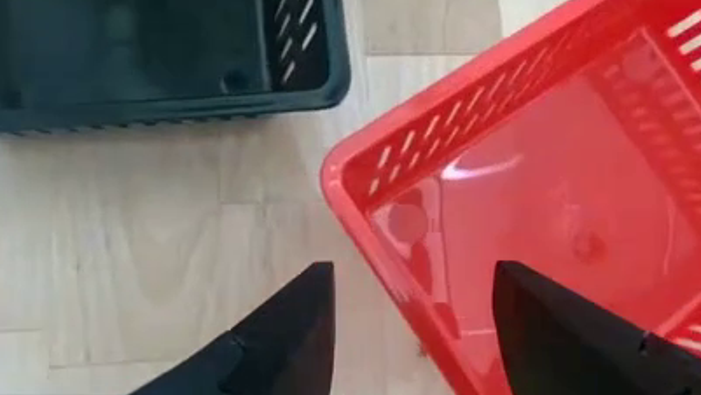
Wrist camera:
depth from camera for the spot at pixel (301, 299)
86 mm
Tell me how far into the scene the spot at pixel (259, 236) sits, measured from the camera.
163 mm
Check whether the distance from the camera to the spot at pixel (128, 198) is below 60 mm.
no
Say whether the spot at pixel (152, 67) is located less than 87 mm from the camera that shot this.
no
Report the depth value at the spot at pixel (476, 110).
148 mm
What's the camera depth reading for the spot at pixel (523, 261)?
176 mm
